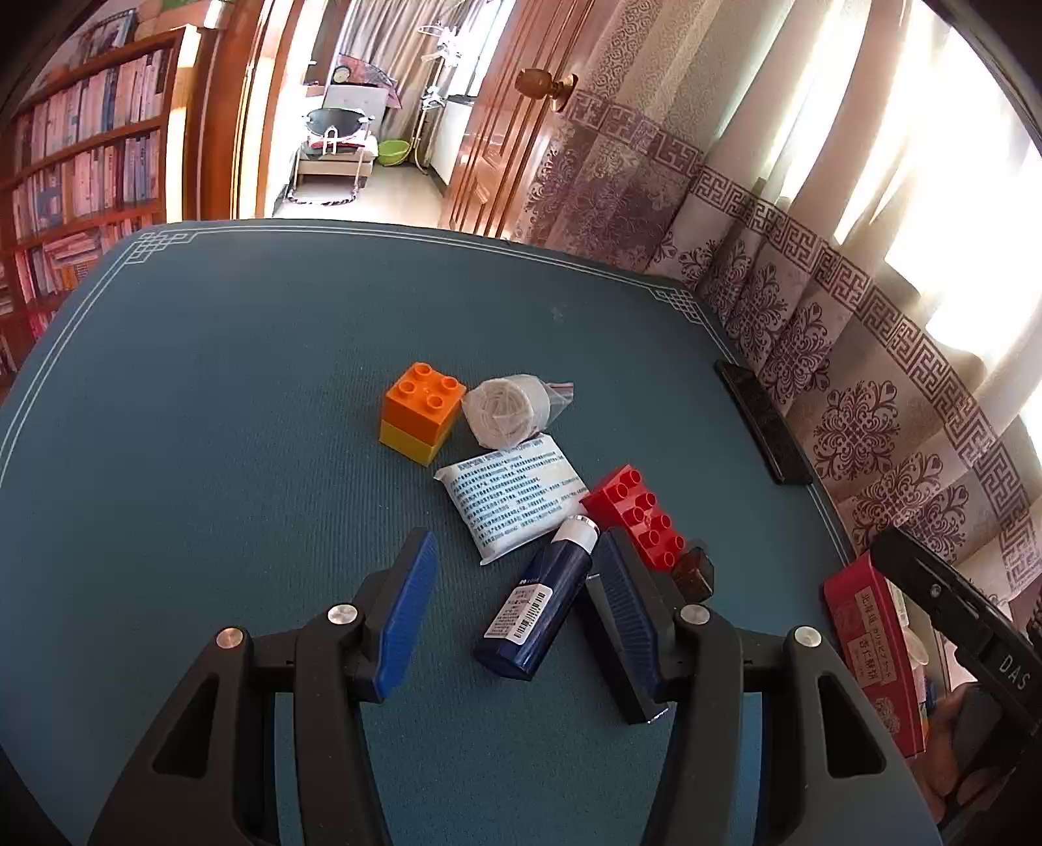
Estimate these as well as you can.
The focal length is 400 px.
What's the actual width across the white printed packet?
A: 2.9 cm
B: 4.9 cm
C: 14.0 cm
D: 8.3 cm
B
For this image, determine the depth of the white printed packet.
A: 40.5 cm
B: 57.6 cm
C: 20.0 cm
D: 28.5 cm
C
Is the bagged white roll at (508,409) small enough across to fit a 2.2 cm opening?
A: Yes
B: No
B
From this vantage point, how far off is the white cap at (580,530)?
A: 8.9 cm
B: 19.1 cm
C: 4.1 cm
B
